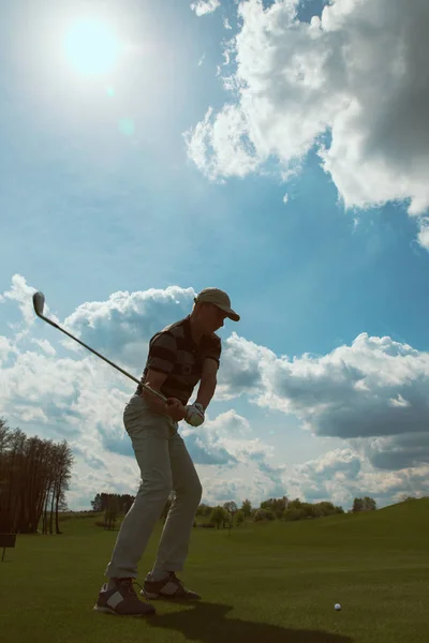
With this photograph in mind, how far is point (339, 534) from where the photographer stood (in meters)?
40.8

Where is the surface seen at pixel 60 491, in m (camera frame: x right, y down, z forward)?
(-20.00, 22.09, 69.62)

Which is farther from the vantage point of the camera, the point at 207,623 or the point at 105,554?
the point at 105,554

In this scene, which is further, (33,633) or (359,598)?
(359,598)

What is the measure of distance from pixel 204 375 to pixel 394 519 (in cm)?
4499

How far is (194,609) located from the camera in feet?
14.0

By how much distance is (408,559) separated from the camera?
13.5 m

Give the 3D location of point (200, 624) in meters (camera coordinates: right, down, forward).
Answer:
(-0.10, 2.06, 3.65)

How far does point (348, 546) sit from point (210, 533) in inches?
1179

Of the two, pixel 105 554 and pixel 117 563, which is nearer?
pixel 117 563

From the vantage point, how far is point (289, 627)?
3527mm

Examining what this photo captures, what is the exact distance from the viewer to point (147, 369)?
5082 millimetres

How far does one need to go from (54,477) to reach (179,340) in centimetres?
6984

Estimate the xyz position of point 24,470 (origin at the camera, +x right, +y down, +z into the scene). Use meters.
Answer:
(-24.20, 19.02, 68.12)

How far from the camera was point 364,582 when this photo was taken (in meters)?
6.12

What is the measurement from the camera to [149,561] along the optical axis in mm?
11555

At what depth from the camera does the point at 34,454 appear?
68938 mm

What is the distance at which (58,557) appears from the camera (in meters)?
14.1

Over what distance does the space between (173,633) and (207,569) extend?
585cm

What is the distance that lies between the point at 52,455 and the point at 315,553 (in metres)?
55.0

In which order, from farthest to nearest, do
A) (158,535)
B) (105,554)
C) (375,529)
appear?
1. (158,535)
2. (375,529)
3. (105,554)

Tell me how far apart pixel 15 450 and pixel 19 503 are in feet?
34.9

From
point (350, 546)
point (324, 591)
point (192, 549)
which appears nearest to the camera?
point (324, 591)
